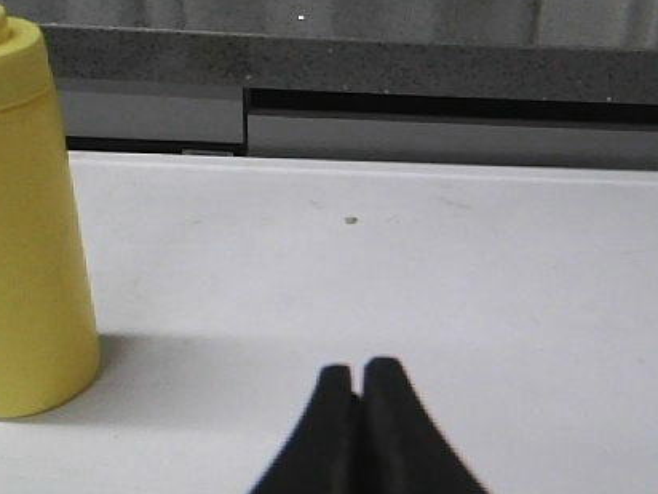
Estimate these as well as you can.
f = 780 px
the surface at <214, 152> distance from lens:
24 inches
more remote of the surface at <540, 365> and the surface at <77, 170>:
The surface at <77, 170>
nearer of the surface at <564, 250> and the surface at <71, 101>:
The surface at <564, 250>
depth at the surface at <356, 43>:
21 inches
the surface at <214, 152> ↔ the surface at <71, 101> distance:
4 inches
